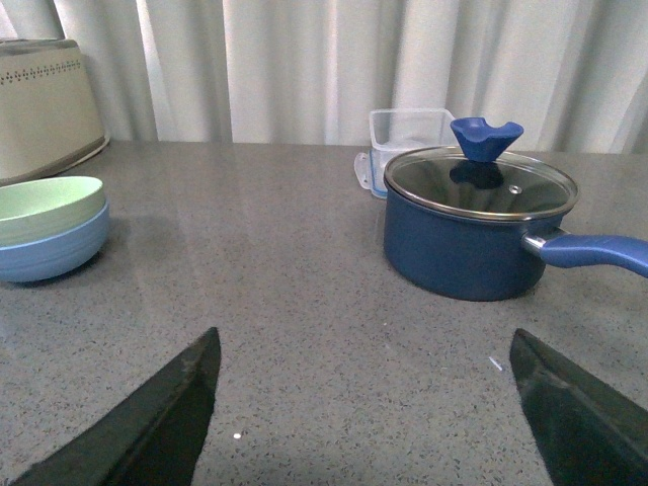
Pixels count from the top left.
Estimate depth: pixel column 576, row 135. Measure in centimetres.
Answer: 76.0 cm
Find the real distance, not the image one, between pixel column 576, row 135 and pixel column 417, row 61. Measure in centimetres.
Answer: 34.8 cm
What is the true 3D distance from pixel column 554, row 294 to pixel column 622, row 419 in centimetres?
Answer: 33.7 cm
